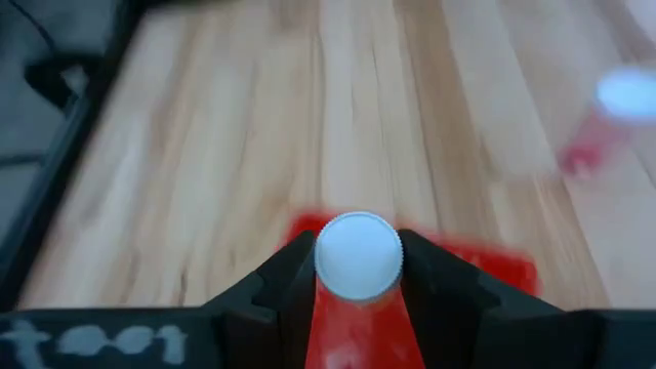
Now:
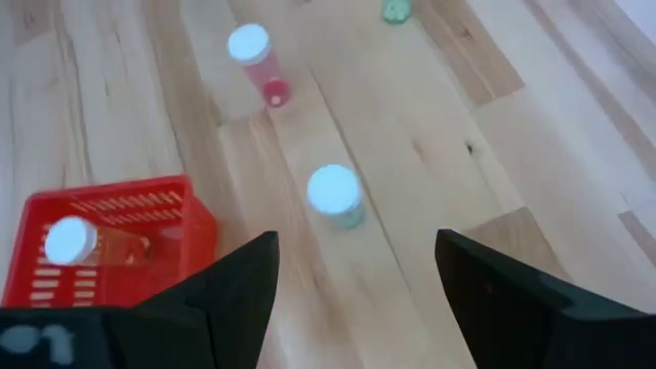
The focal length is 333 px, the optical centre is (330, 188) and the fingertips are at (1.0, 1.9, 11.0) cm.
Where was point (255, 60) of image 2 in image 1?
[621, 119]
